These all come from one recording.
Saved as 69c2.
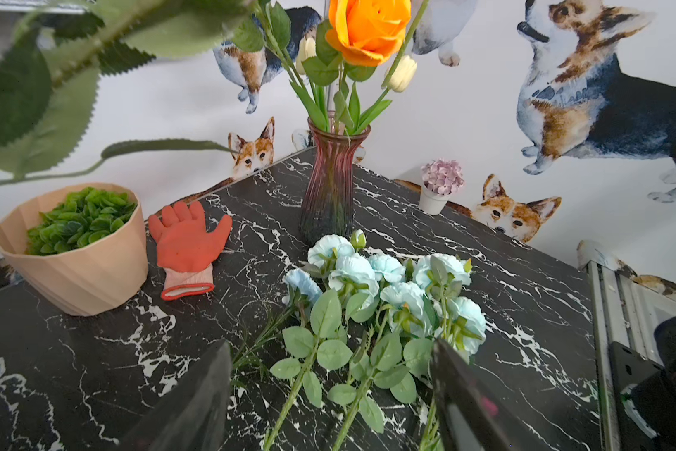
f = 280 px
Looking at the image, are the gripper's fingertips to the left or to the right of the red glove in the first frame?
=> right
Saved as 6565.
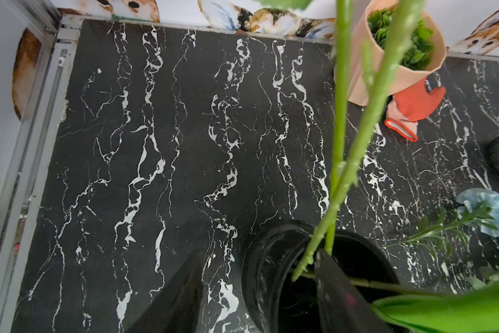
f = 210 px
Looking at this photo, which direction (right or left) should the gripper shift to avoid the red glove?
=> left
